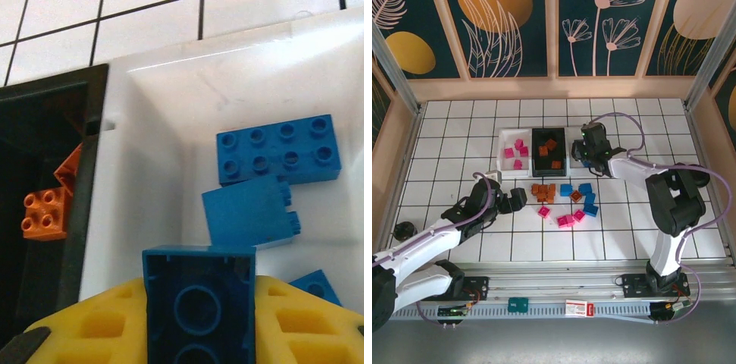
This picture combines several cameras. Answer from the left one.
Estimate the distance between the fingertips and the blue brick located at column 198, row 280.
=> 12 mm
